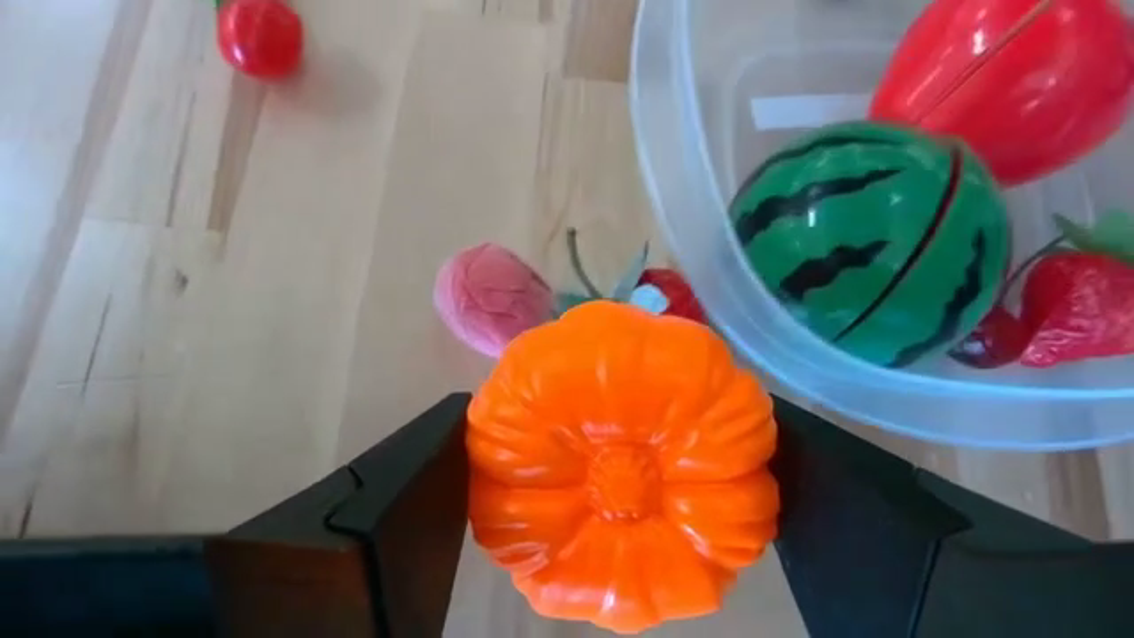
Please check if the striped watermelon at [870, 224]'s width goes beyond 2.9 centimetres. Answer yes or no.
yes
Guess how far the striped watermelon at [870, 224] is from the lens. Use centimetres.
12 centimetres
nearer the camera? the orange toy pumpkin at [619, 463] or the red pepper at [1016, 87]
the orange toy pumpkin
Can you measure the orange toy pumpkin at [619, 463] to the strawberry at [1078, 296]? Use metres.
0.15 metres
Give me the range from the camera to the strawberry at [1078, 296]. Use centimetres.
15 centimetres
